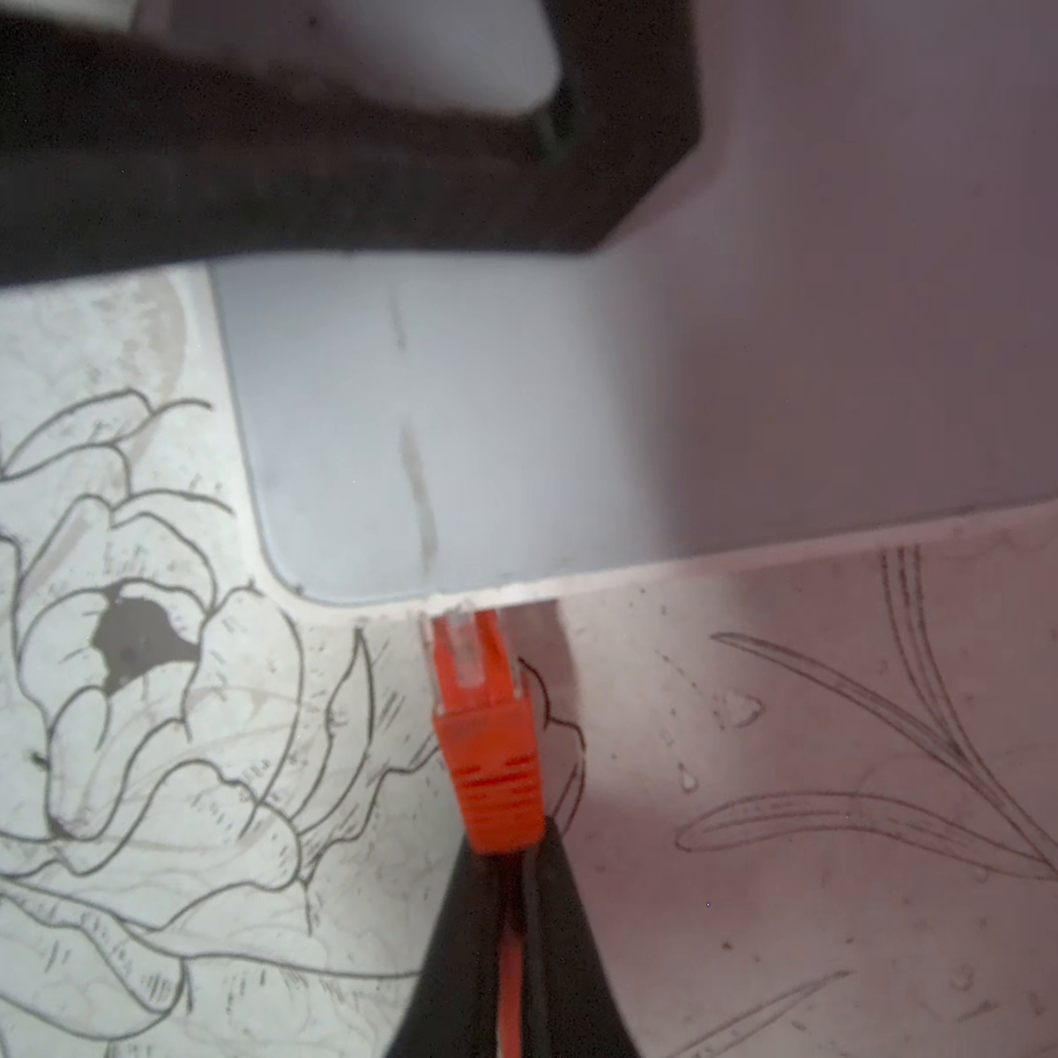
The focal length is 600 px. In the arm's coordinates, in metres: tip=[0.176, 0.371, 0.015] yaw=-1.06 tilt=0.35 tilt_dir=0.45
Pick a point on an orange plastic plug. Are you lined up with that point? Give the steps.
Orange plastic plug: pixel (478, 751)
Where the gripper would land: (498, 837)
Error right in the picture ~ -0.003 m
Error up in the picture ~ 0.023 m
Picture right, in the arm's axes = (cos(yaw), sin(yaw)) = (cos(-1.06), sin(-1.06)) = (0.489, -0.872)
Picture up, in the arm's axes = (-sin(yaw), cos(yaw)) = (0.872, 0.489)
Move = error right * picture right + error up * picture up = -0.003 * (0.489, -0.872) + 0.023 * (0.872, 0.489) = (0.019, 0.014) m
Goal = tip + move = (0.176, 0.371) + (0.019, 0.014) = (0.195, 0.385) m
Length of the move = sqrt(0.019**2 + 0.014**2) = 0.024 m
Lined up (within 0.02 m)? 0.024 >= 0.02, so no
